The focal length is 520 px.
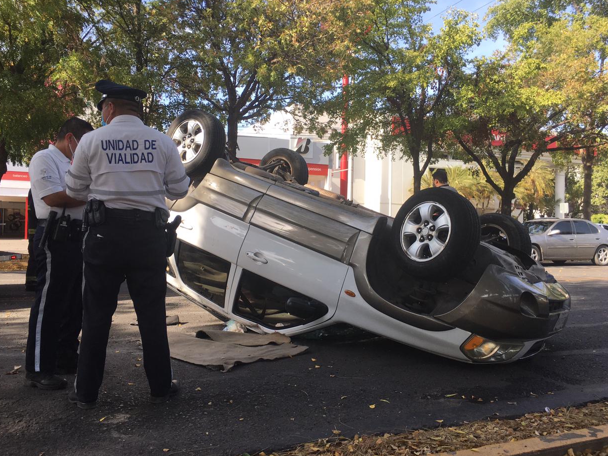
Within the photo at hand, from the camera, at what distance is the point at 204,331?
4818 mm

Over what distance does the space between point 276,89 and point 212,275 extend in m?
8.82

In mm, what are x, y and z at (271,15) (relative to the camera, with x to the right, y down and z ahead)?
(-744, -4838, 11879)

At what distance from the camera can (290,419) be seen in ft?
10.0

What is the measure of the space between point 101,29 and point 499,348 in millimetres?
11398

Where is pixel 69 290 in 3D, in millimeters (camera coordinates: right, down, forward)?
(-1539, 407, 3433)

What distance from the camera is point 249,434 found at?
2.83 metres

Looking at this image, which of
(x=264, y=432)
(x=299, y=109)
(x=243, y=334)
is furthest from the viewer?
(x=299, y=109)

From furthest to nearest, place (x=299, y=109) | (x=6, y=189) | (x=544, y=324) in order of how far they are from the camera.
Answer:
(x=6, y=189), (x=299, y=109), (x=544, y=324)

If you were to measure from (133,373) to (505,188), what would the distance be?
61.0 feet

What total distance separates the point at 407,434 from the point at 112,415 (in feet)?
5.44

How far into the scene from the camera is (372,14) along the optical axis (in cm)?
1424

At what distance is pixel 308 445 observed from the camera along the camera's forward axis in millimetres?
2701

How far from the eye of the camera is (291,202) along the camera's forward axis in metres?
4.44

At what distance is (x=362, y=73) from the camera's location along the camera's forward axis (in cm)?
1608

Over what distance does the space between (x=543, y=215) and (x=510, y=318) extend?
37408 millimetres

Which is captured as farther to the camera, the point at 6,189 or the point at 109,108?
the point at 6,189

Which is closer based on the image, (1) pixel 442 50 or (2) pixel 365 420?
(2) pixel 365 420

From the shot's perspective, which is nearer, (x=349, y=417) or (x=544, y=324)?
(x=349, y=417)

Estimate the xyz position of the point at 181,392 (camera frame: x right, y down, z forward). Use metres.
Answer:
(-0.79, 1.07, 3.39)

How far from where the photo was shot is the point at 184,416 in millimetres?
3015

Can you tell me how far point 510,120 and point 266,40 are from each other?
1048 centimetres

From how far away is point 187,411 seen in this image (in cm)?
309
